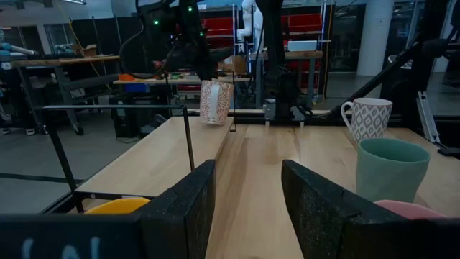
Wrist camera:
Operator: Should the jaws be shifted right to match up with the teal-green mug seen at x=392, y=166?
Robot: Yes
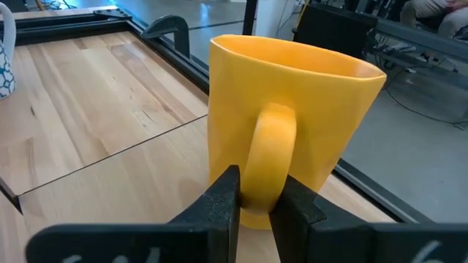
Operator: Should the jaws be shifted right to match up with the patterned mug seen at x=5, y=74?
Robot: No
